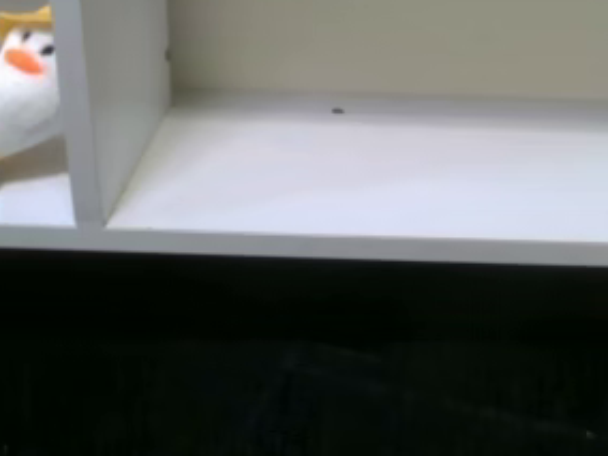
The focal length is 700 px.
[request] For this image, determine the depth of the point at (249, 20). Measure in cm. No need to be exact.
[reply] It's 47 cm away.
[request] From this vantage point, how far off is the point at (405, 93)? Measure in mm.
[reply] I'd say 496 mm.
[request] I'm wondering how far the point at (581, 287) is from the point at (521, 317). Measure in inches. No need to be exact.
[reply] Just about 2 in.
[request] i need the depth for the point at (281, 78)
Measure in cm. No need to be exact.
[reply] I'd say 49 cm.
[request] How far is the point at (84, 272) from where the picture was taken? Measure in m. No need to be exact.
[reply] That's 0.44 m.
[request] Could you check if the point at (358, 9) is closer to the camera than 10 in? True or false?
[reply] False.
